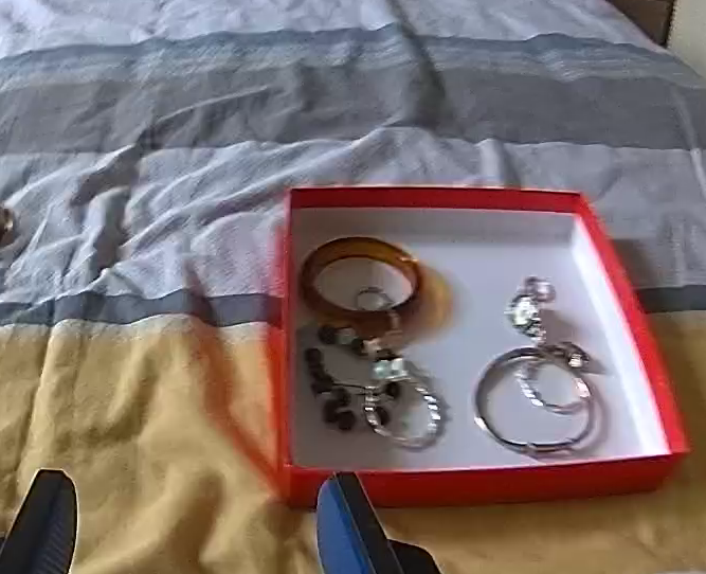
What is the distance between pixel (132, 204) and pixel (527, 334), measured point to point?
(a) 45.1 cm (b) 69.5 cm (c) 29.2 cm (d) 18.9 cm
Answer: c
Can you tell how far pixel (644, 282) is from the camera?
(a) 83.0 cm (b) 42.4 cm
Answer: b
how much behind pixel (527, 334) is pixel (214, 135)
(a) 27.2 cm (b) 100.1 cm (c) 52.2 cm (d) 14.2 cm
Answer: d
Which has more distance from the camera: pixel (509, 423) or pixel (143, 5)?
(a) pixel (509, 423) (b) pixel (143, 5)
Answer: b
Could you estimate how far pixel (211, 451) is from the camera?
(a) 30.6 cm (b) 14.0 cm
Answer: a
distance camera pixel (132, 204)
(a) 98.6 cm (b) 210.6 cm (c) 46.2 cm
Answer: c
